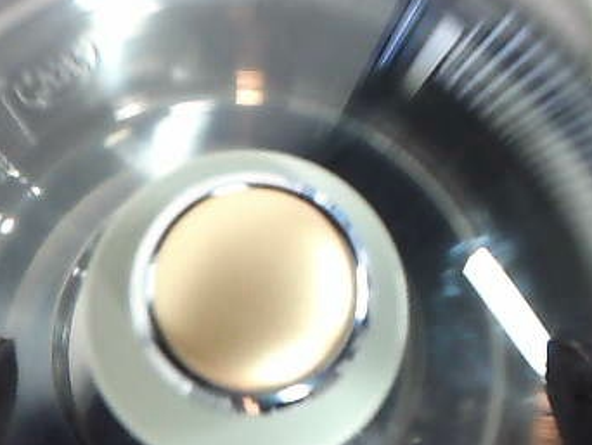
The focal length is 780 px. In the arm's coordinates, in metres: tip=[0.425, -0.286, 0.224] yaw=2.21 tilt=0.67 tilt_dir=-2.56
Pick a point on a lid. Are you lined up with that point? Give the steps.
Lid: at (279, 191)
Where the gripper would land, going straight down: (278, 374)
Offset right in the picture ≈ 0.001 m
Offset up in the picture ≈ 0.037 m
Picture right, in the arm's axes = (cos(yaw), sin(yaw)) = (cos(2.21), sin(2.21)) = (-0.597, 0.803)
Picture up, in the arm's axes = (-sin(yaw), cos(yaw)) = (-0.803, -0.597)
Move = offset right × picture right + offset up × picture up = 0.001 × (-0.597, 0.803) + 0.037 × (-0.803, -0.597) = (-0.030, -0.021) m
Goal = tip + move = (0.425, -0.286) + (-0.030, -0.021) = (0.395, -0.307) m
Length of the move = √((-0.030)² + (-0.021)²) = 0.037 m
Lined up (within 0.02 m)? 0.037 ≥ 0.02, so no
